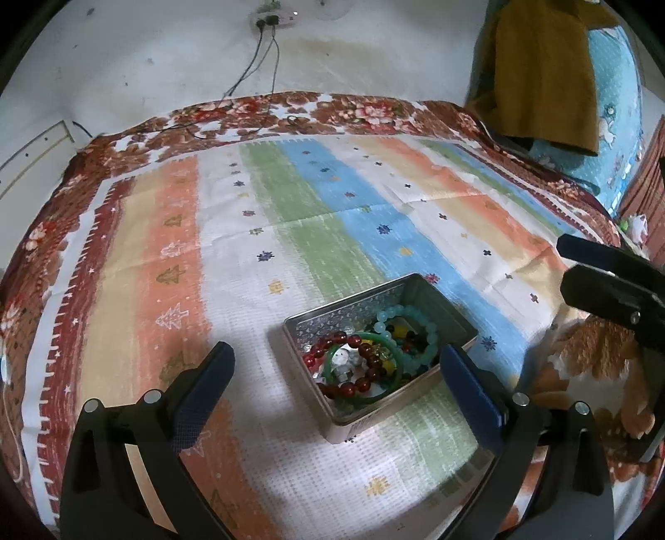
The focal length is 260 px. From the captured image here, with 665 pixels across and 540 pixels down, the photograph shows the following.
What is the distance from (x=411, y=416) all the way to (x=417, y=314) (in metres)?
0.105

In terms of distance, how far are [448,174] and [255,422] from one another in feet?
2.327

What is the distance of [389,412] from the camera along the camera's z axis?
0.182 m

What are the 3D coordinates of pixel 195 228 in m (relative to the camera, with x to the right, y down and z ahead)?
(-0.226, -0.073, 0.358)

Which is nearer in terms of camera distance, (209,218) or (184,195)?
(209,218)

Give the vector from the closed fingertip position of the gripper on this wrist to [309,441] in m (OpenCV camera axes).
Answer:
(-0.023, 0.104, 0.048)

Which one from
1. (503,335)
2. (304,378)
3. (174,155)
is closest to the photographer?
(304,378)

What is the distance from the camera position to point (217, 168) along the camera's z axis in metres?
0.511

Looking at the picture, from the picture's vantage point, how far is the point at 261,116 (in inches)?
31.07

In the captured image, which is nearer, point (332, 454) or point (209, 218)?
point (332, 454)

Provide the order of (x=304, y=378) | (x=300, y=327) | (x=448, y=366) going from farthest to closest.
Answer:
(x=300, y=327) → (x=304, y=378) → (x=448, y=366)

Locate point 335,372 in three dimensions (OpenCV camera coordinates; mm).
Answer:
(-1, 92, 227)

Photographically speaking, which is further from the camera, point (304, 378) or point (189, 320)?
point (189, 320)

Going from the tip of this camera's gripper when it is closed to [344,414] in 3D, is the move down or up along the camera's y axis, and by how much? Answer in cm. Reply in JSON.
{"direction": "down", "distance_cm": 8.7}

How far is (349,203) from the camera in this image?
44.4 cm

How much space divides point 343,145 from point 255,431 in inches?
27.96

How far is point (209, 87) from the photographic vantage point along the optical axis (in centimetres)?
74.6

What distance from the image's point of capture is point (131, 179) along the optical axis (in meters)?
0.474

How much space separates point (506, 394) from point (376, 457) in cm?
15.8

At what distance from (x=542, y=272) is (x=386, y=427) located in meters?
0.394

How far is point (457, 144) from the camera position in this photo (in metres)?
0.916

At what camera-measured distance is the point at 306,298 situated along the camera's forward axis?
0.292 meters

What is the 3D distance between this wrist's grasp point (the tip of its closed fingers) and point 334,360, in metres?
0.117

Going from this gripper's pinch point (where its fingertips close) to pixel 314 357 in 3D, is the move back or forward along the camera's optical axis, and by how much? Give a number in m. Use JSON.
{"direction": "forward", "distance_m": 0.101}

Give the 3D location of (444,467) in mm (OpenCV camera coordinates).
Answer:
(98, 175, 167)

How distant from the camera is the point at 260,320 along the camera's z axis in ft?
0.855

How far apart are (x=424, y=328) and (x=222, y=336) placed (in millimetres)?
207
